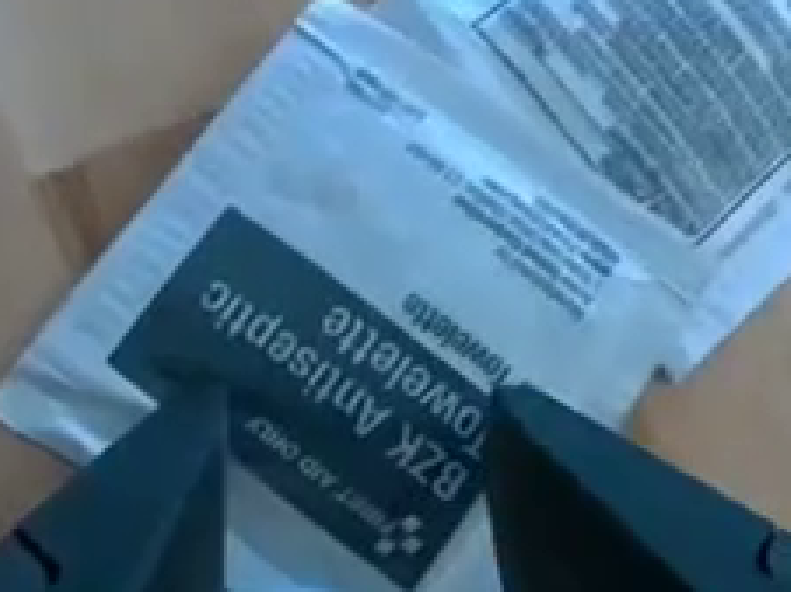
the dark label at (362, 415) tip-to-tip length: 36 mm
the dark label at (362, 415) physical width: 20 mm
